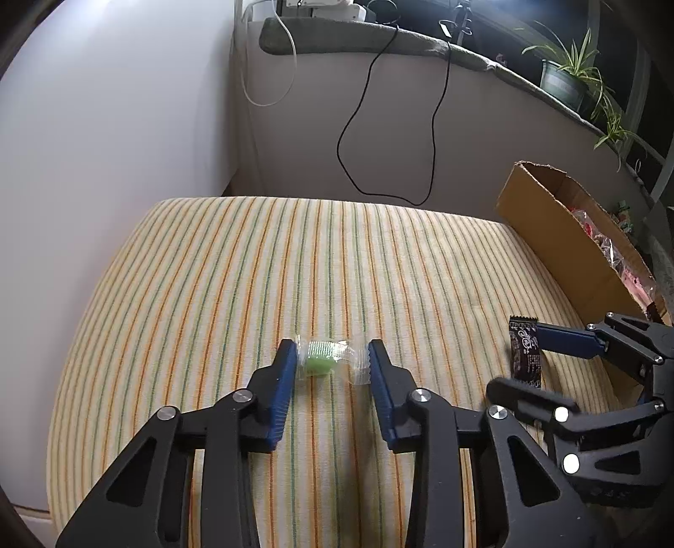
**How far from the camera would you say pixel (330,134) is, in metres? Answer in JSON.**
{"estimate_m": 0.433}

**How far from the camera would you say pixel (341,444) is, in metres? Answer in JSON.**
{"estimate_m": 0.098}

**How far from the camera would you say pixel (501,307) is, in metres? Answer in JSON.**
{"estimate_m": 0.155}

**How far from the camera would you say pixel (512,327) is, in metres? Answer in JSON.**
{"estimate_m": 0.140}

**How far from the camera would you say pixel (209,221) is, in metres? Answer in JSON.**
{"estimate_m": 0.178}

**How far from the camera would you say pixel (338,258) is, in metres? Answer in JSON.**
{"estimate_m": 0.167}

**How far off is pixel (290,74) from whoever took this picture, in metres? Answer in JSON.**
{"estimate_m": 0.343}

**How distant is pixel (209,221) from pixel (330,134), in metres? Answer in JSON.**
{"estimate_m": 0.353}

